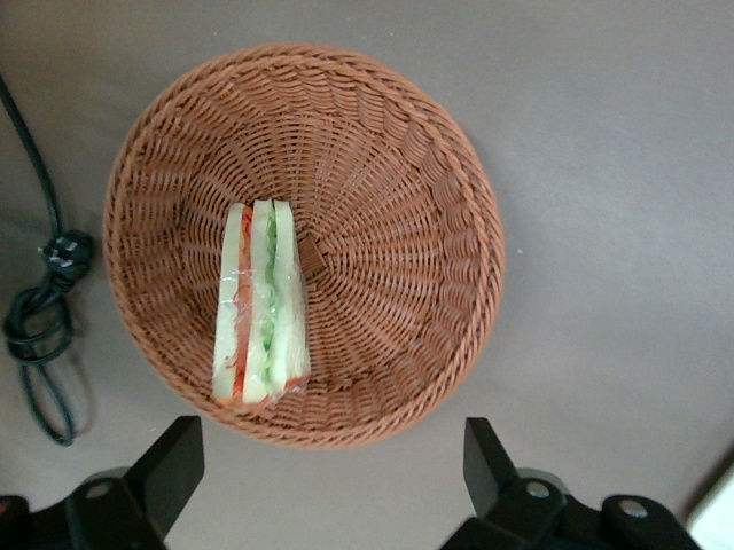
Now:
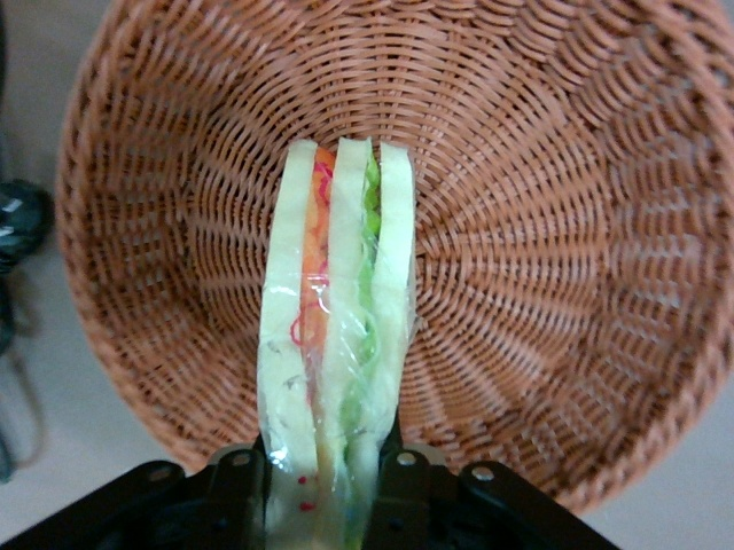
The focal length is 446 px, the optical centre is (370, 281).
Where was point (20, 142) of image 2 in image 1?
[74, 206]
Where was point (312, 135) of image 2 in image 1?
[253, 187]
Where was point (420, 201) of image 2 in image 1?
[319, 219]
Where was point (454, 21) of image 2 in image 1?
[327, 114]
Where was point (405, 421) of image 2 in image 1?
[335, 366]
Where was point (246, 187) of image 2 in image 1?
[216, 221]
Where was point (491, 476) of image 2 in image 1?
on the gripper
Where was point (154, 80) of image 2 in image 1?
[156, 164]
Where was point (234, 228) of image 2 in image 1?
[211, 248]
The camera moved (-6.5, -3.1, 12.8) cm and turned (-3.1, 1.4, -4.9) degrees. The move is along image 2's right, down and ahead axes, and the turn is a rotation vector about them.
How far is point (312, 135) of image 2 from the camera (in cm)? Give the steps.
In image 1: (253, 187)
Lens distortion: small
Corrected for the turn = (253, 187) rotated by (3.1, -1.4, 4.9) degrees = (249, 150)
Disparity in x = 249 - 312 = -63 px
Pixels from centre = 249 - 370 = -121 px
Depth = (focal length * move right - pixels from centre * move ahead) / disparity = (446 * (-6.5) - (-121) * 12.8) / (-63) = (-2899 - (-1548.8)) / (-63) = -1350.2 / (-63) = 21.4 cm
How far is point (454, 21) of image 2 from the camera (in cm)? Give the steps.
In image 1: (327, 114)
Lens distortion: small
Corrected for the turn = (327, 114) rotated by (3.1, -1.4, 4.9) degrees = (331, 82)
Disparity in x = 331 - 454 = -123 px
Pixels from centre = 331 - 370 = -39 px
Depth = (focal length * move right - pixels from centre * move ahead) / disparity = (446 * (-6.5) - (-39) * 12.8) / (-123) = (-2899 - (-499.2)) / (-123) = -2399.8 / (-123) = 19.5 cm
